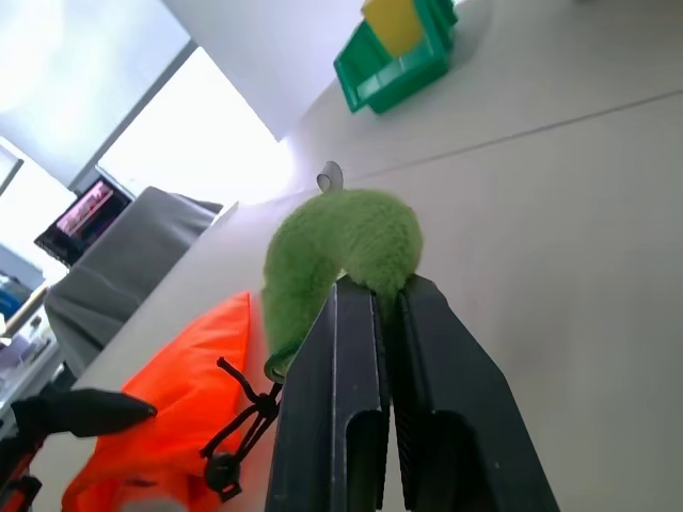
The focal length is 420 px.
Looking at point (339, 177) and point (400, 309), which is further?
point (339, 177)

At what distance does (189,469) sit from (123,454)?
38 millimetres

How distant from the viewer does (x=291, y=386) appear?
6.5 cm

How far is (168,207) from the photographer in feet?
3.304

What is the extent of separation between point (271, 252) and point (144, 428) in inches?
6.72

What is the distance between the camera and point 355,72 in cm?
50.7

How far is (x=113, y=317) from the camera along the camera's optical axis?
0.890 m

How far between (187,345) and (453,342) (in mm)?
286

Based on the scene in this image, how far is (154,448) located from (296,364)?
0.646ft

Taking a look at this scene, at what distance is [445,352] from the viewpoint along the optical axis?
67 millimetres

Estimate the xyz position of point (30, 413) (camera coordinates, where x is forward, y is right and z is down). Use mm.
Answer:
(214, -157, 81)

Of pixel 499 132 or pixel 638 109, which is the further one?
pixel 499 132

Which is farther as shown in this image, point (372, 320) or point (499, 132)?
point (499, 132)

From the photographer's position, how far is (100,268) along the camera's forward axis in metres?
0.911

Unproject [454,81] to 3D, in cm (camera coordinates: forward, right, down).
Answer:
(39.7, 11.1, -16.5)

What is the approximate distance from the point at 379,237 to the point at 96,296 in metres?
0.961

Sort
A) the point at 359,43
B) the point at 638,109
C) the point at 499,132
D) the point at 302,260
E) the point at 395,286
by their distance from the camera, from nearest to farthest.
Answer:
the point at 395,286 → the point at 302,260 → the point at 638,109 → the point at 499,132 → the point at 359,43

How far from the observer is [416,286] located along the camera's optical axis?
0.268 feet

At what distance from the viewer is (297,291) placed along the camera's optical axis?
0.116 m

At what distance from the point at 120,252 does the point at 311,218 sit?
95.1cm

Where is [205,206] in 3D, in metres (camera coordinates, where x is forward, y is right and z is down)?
(1.054, -0.327, -0.123)

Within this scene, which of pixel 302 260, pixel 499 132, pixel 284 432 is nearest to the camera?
pixel 284 432

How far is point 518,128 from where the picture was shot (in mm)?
267
